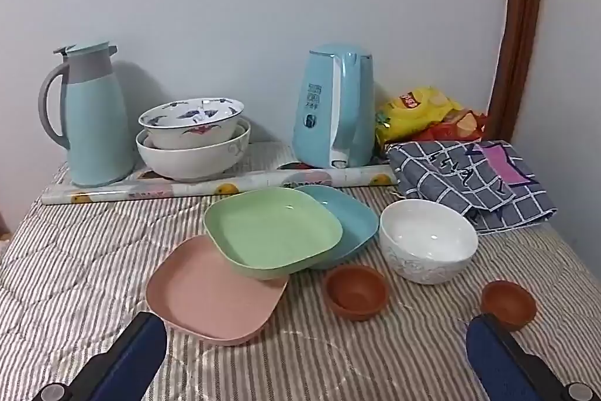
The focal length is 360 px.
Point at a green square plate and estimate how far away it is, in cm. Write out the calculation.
Pixel: (274, 231)
Edge pixels: (217, 248), (334, 213)
Size in the image = √((334 − 217)² + (248 − 213)²) = 122 px
True size ≈ 13.9 cm
Depth = focal length × true size / size in the image = 360 × 13.9 / 122 = 41.0 cm
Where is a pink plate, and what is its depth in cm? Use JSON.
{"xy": [214, 292], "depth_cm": 37.4}
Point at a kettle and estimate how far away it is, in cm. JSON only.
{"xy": [338, 105], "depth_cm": 53.4}
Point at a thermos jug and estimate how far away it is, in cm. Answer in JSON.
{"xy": [90, 114], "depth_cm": 47.0}
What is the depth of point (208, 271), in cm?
39.5
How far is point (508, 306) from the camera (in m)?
0.375
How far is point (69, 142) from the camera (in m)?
0.480
